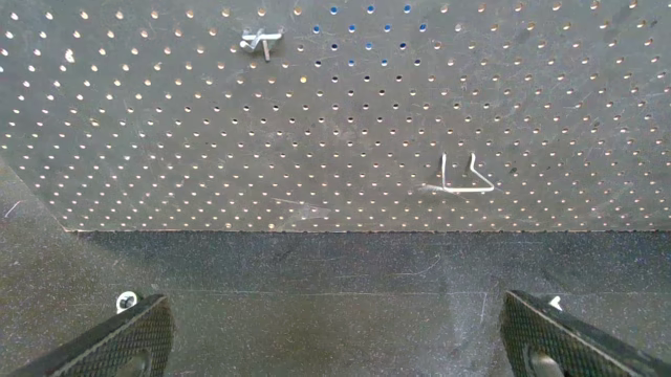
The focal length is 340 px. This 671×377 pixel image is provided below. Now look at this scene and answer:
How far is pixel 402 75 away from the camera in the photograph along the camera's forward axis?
10.68 inches

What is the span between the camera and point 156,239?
0.410 m

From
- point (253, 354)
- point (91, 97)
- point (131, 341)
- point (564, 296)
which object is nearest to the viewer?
point (131, 341)

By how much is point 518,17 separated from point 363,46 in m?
0.111

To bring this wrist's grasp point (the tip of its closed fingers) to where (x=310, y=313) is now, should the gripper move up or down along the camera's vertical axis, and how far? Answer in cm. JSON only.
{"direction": "down", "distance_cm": 9.3}

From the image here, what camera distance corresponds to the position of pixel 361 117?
29.9 centimetres

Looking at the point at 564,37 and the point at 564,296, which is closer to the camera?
the point at 564,37

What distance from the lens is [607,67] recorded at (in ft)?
0.861

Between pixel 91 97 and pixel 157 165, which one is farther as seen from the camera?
pixel 157 165

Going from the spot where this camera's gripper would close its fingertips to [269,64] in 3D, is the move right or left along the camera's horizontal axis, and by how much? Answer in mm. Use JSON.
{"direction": "left", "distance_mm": 46}

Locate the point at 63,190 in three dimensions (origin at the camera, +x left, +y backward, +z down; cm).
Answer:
(29.1, -36.9, 0.1)

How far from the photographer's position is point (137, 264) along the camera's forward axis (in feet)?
1.282

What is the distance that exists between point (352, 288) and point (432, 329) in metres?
0.089

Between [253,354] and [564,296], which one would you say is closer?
[253,354]

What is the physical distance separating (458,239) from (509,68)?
0.671 ft

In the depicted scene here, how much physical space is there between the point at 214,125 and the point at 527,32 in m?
0.262

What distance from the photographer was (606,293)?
35.5cm

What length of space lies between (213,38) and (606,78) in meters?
0.309

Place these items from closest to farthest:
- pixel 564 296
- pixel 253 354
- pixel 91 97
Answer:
pixel 91 97, pixel 253 354, pixel 564 296

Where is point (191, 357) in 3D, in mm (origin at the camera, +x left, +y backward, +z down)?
(134, -330, 165)

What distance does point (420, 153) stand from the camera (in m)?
0.324

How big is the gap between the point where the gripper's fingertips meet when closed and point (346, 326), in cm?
26.9

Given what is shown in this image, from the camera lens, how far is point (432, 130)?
30.7cm

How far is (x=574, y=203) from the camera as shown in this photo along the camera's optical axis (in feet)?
1.204

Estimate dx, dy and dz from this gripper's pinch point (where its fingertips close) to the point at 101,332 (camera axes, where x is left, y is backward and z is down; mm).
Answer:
(51, 21, -4)

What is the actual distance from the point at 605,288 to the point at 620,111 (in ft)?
0.629

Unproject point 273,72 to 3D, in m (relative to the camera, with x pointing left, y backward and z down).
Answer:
(0.044, -0.272, -0.094)
